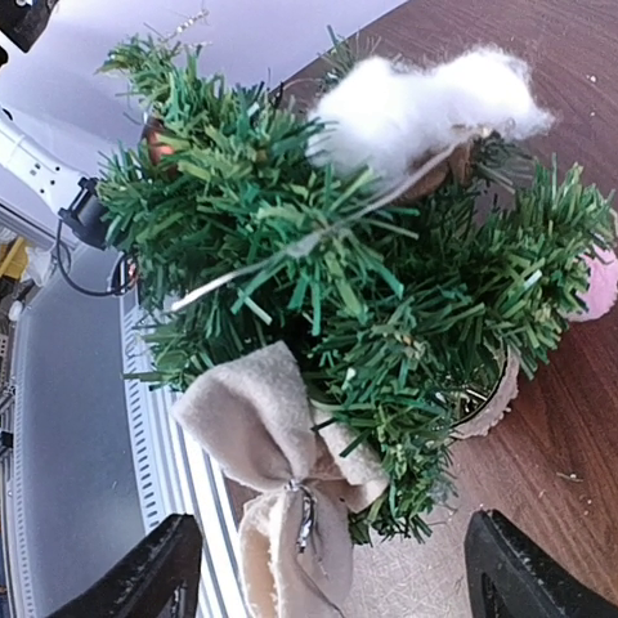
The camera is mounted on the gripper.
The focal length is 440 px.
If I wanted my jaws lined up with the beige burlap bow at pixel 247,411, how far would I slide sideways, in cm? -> 2.5 centimetres left.
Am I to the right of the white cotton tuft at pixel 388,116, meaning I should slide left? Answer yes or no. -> No.
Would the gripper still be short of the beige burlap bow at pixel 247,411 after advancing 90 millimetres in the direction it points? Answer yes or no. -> No.
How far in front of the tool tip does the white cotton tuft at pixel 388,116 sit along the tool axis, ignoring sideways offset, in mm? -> 50 millimetres.
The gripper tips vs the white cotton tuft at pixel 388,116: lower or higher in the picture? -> Lower.
